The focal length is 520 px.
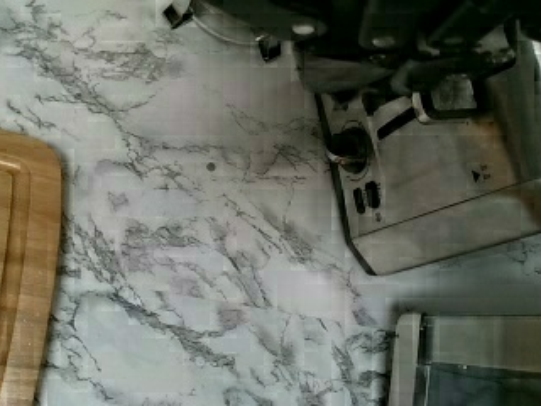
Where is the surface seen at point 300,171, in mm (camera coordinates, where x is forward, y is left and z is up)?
(370, -21, 22)

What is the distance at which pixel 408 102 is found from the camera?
0.910ft

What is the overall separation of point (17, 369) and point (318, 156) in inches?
9.11

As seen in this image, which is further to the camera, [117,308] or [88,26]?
[88,26]

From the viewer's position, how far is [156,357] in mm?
309

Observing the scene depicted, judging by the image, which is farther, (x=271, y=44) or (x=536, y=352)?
(x=271, y=44)

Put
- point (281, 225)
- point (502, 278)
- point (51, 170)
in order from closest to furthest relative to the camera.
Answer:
point (51, 170) < point (281, 225) < point (502, 278)

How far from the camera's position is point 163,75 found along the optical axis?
0.351m

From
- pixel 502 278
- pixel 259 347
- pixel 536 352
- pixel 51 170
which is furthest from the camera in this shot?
pixel 502 278

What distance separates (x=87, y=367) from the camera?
295mm

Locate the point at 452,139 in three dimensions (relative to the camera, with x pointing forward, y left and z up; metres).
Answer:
(0.251, -0.087, 0.030)

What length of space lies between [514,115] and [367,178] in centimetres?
10.4

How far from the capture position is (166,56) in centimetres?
35.5

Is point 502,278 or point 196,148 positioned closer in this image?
point 196,148

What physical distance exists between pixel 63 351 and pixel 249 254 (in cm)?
12.4

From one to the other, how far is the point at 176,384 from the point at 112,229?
0.100m

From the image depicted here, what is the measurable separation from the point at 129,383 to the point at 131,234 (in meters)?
0.086

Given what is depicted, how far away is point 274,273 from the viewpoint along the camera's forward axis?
347mm

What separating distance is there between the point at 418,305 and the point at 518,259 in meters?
0.105

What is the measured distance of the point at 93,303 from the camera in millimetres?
305

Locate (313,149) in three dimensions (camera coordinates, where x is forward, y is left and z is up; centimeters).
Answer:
(37.9, -3.1, 3.9)

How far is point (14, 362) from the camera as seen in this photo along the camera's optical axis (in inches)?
10.57

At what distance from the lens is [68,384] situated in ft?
0.951
